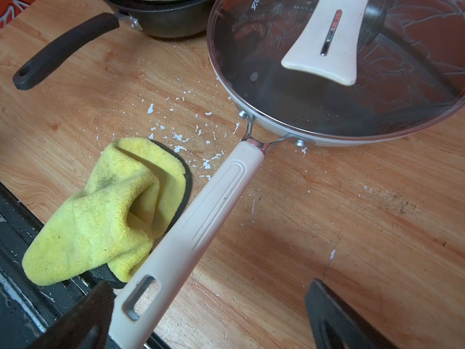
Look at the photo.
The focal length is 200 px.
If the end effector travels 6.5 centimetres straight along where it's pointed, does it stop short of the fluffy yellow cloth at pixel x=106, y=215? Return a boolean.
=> true
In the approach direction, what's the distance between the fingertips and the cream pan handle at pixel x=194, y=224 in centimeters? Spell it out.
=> six centimetres
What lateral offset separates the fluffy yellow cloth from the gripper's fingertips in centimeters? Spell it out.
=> eleven centimetres left
